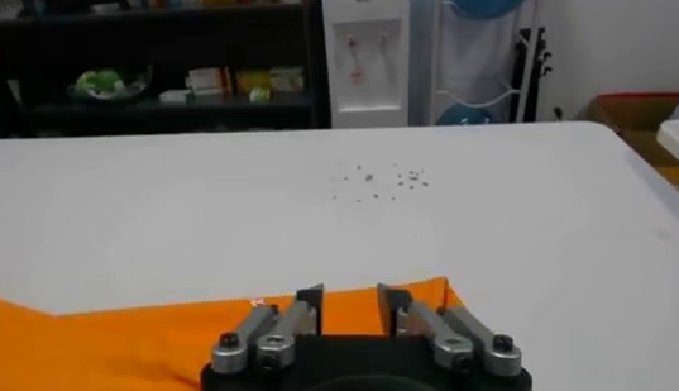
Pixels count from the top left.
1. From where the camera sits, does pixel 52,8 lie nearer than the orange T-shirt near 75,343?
no
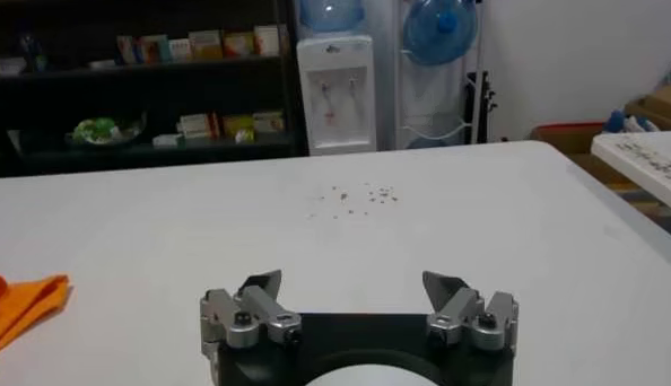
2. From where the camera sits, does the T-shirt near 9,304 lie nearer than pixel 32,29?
yes
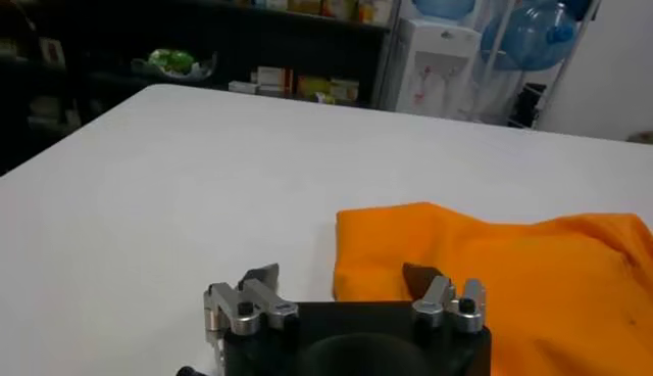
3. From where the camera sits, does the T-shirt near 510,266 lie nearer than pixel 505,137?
yes
